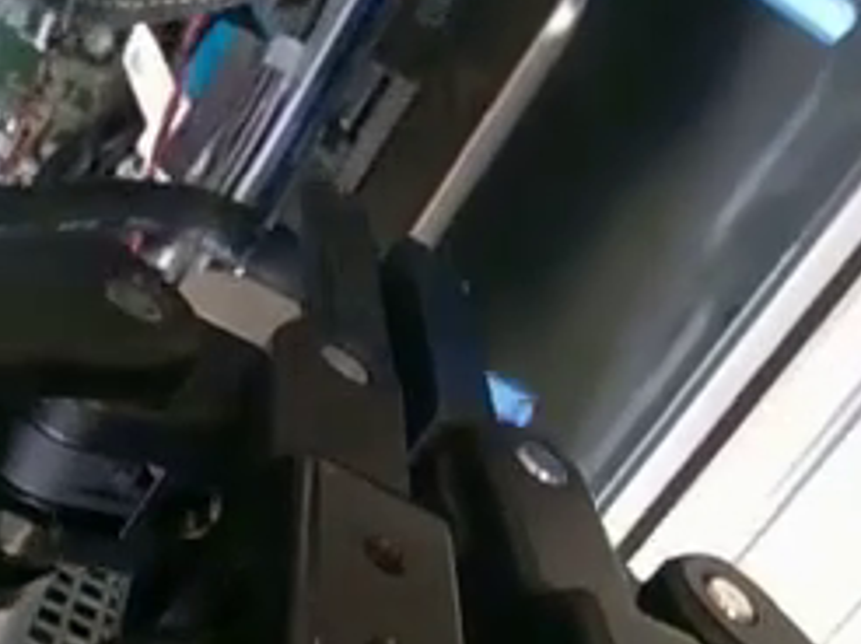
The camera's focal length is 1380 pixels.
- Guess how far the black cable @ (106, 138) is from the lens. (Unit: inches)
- 12.9 inches
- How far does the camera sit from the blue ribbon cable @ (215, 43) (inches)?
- 9.6 inches
